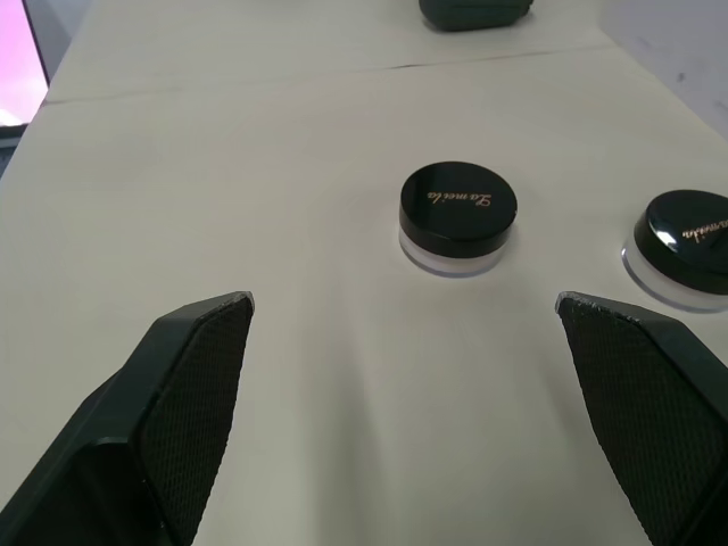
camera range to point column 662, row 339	2.8 in
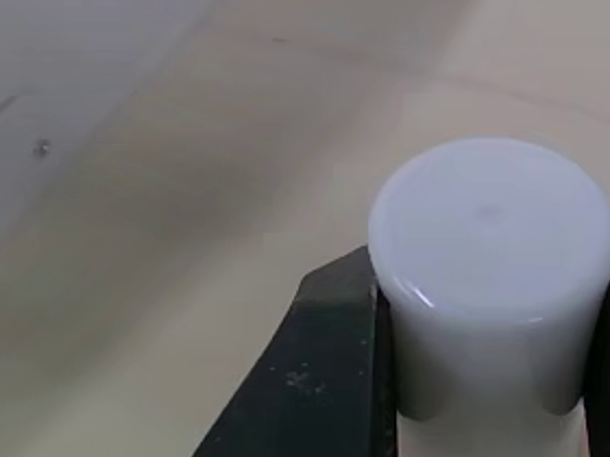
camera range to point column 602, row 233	3.2 in
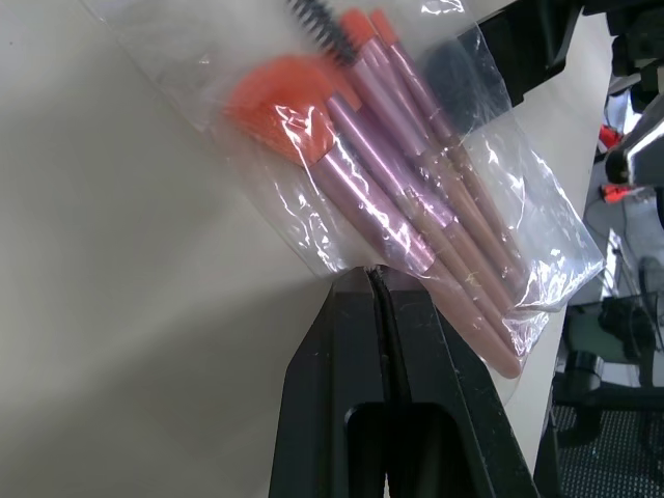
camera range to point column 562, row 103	8.8 in
